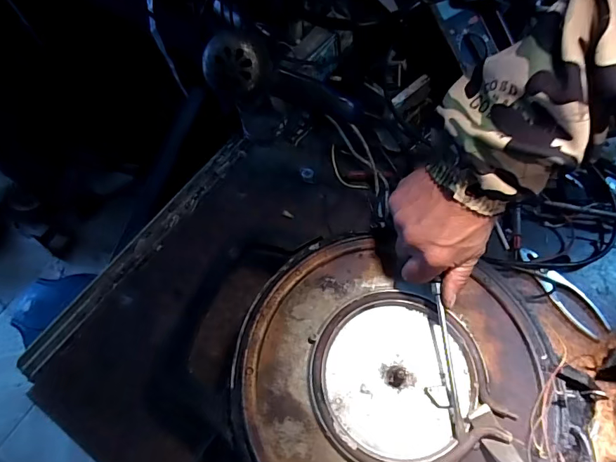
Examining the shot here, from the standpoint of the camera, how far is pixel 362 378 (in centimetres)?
41.1

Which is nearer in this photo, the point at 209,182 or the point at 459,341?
the point at 459,341

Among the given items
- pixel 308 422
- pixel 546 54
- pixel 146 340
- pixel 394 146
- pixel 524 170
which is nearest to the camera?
pixel 546 54

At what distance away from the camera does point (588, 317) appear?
50.0 centimetres

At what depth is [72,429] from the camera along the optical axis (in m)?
0.44

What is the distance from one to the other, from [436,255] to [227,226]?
28.3cm

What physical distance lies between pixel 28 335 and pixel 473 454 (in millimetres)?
1344

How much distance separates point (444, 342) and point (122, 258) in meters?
0.41

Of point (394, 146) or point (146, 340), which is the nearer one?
point (146, 340)

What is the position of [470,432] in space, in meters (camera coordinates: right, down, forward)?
(0.145, 0.180, 0.376)

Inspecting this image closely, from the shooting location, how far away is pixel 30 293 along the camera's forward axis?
1.34 m

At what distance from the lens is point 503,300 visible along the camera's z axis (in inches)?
17.33

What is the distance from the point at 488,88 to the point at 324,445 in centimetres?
33.9

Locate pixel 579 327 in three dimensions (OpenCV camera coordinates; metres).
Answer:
(0.320, 0.114, 0.496)

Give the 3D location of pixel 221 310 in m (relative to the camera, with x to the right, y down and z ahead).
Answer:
(-0.104, 0.096, 0.508)

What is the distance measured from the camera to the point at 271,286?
441 mm

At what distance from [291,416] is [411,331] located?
0.480ft

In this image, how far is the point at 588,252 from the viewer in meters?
0.54

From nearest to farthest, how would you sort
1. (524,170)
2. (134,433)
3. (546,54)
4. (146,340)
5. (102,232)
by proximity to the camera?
1. (546,54)
2. (524,170)
3. (134,433)
4. (146,340)
5. (102,232)

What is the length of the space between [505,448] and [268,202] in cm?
38.2

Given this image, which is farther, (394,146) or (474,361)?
(394,146)

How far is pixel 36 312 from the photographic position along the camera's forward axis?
130.4 cm

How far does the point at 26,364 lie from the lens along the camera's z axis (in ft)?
1.66
